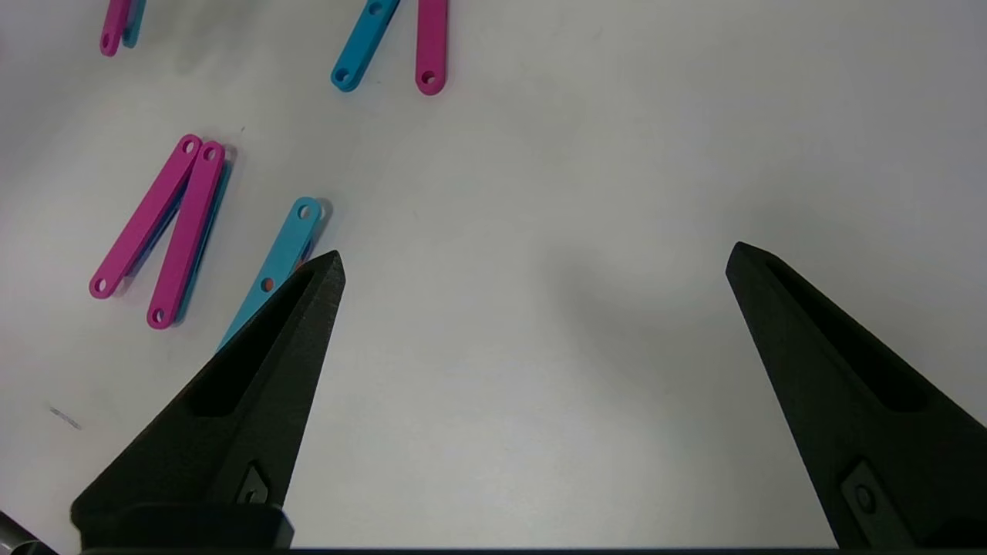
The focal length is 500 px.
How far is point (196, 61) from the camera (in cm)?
37.2
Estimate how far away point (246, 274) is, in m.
0.325
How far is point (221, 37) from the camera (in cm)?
37.0
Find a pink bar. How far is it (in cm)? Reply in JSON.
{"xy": [207, 168], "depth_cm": 33.3}
